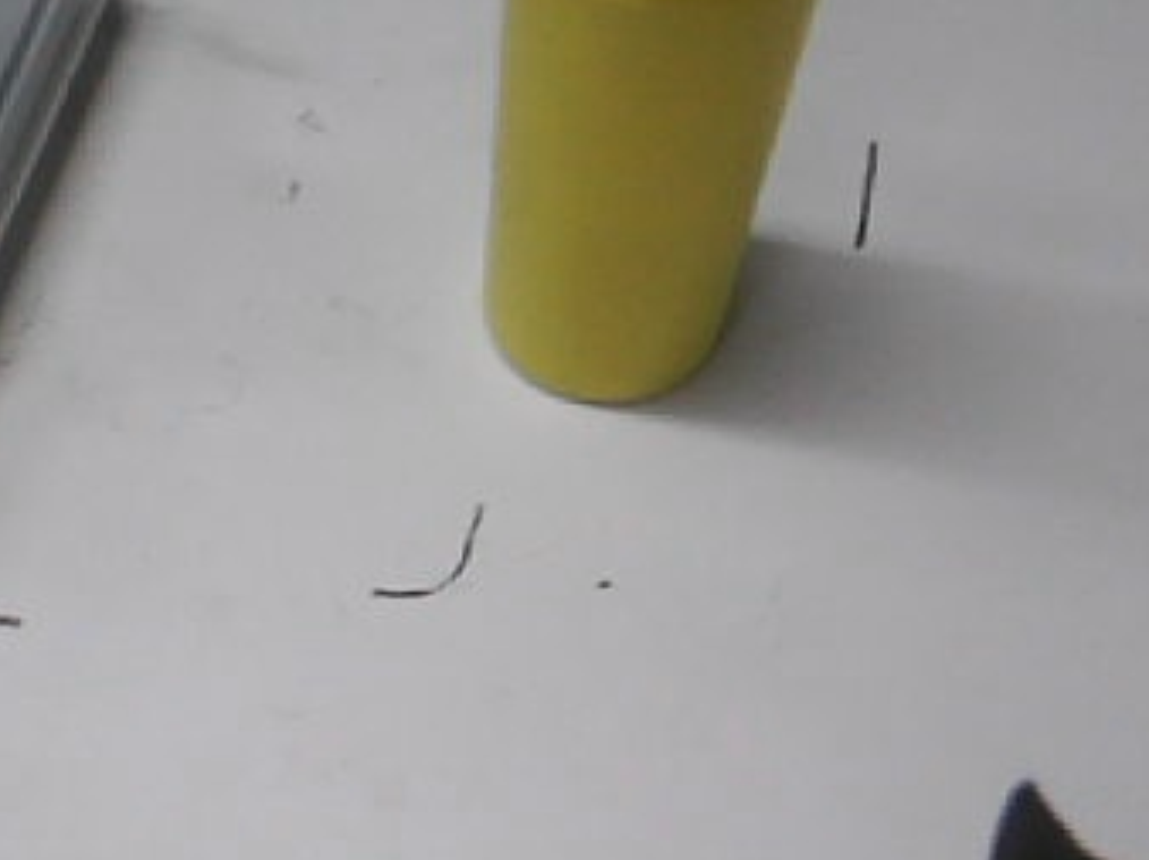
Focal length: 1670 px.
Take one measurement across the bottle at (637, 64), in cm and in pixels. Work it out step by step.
Physical size: about 5.8 cm
Endpoints: (505, 46), (791, 87)
Size in pixels = sqrt((791 - 505)^2 + (87 - 46)^2) = 289 px
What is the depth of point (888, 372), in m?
0.442
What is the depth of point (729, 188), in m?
0.361
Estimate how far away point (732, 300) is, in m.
0.450
